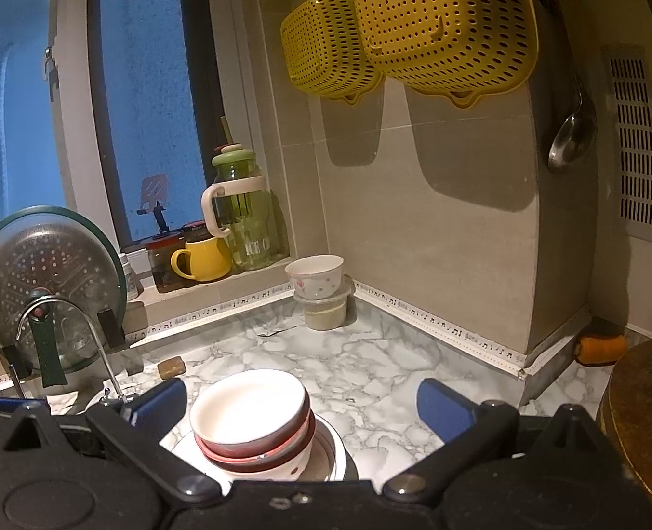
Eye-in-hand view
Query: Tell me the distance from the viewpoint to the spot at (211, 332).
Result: 687 mm.
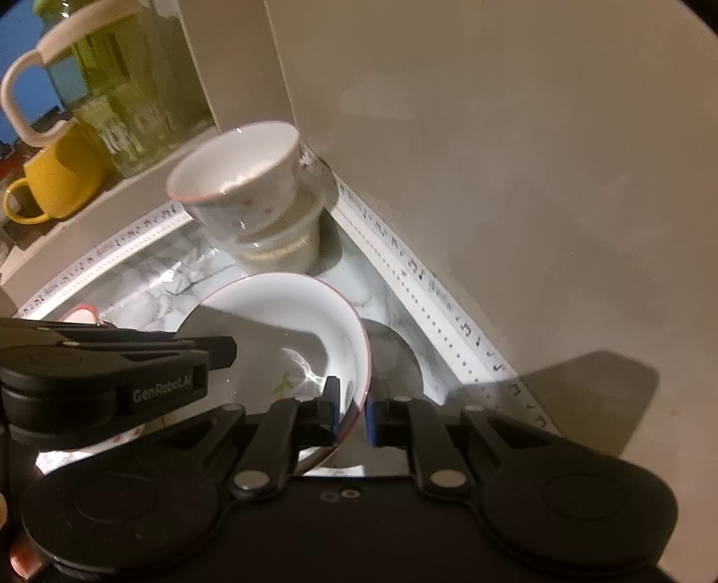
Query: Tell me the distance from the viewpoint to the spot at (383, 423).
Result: 97 mm.
